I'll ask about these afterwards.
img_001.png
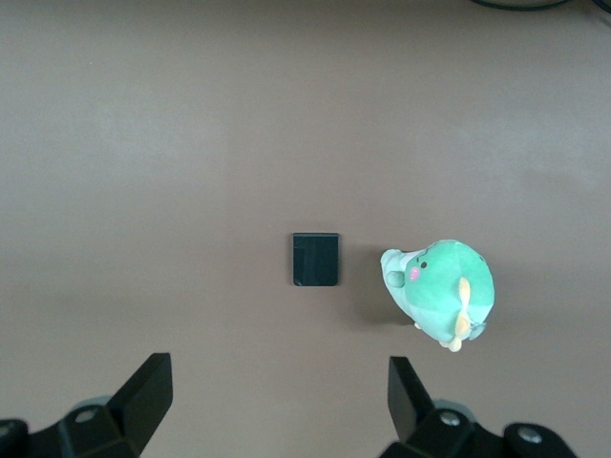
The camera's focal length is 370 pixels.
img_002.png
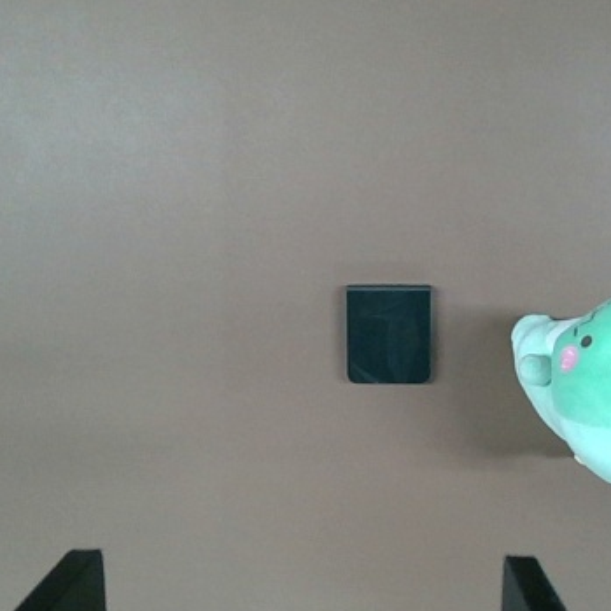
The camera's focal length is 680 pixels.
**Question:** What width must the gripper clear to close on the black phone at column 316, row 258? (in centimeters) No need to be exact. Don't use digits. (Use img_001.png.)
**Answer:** Seven centimetres

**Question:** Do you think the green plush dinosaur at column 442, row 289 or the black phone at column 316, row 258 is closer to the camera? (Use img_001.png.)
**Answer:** The green plush dinosaur

